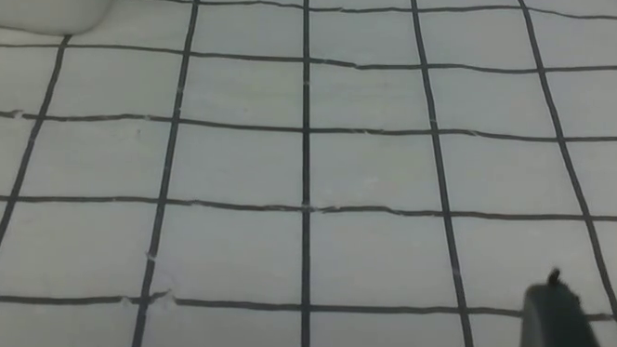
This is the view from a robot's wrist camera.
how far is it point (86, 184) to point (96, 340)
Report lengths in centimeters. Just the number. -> 7.4
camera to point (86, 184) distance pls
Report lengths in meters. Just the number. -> 0.333
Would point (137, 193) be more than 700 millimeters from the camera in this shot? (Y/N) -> N.
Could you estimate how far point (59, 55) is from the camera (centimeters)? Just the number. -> 39.3
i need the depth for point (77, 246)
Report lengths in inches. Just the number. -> 12.2
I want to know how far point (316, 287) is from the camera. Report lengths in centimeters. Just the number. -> 30.1
